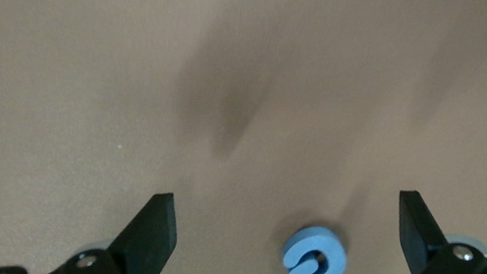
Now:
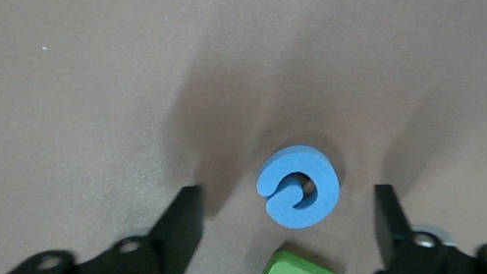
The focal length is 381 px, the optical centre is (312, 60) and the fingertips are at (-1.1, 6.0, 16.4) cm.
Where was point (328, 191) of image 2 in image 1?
[337, 263]
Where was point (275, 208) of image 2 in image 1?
out of view
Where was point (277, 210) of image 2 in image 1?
out of view
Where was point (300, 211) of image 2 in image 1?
out of view
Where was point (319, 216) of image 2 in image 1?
out of view
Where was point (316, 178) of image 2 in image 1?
[328, 254]
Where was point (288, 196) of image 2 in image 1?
[307, 267]
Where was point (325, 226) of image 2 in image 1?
out of view
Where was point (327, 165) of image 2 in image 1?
[337, 243]
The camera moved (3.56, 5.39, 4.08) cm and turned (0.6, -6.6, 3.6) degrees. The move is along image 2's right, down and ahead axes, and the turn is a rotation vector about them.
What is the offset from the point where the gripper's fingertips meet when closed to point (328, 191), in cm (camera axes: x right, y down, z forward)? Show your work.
Match in image 1: (337, 263)
Lens distortion: small
Without the rotation = (337, 263) rotated by (-0.6, 6.6, -3.6) degrees = (395, 268)
Shift in y = 268 - 191 = 77 px
Pixels from centre = 268 - 60 = 208 px
Depth = (focal length * move down - pixels from centre * move ahead) / shift = (381 * 5.39 - 208 * 4.08) / 77 = (2053.59 - 848.64) / 77 = 1204.95 / 77 = 15.6 cm
Right of the camera = (x - centre x) * depth / focal length = (328 - 312) * 15.6 / 381 = 0.7 cm
Down from the camera = (y - centre y) * depth / focal length = (191 - 60) * 15.6 / 381 = 5.4 cm
From the fingertips = (right, down, depth) - fingertips = (0.7, 5.4, 15.6) - (-1.1, 6.0, 16.4) = (1.8, -0.6, -0.8) cm
Between the fingers? yes
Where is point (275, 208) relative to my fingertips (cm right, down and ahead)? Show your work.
Match in image 1: out of view, so can't triangulate
Depth: about 15.1 cm
Right of the camera = (x - centre x) * depth / focal length = (275 - 312) * 15.1 / 381 = -1.5 cm
Down from the camera = (y - centre y) * depth / focal length = (208 - 60) * 15.1 / 381 = 5.9 cm
From the fingertips = (right, down, depth) - fingertips = (-1.5, 5.9, 15.1) - (-1.1, 6.0, 16.4) = (-0.4, -0.1, -1.3) cm
Between the fingers? yes
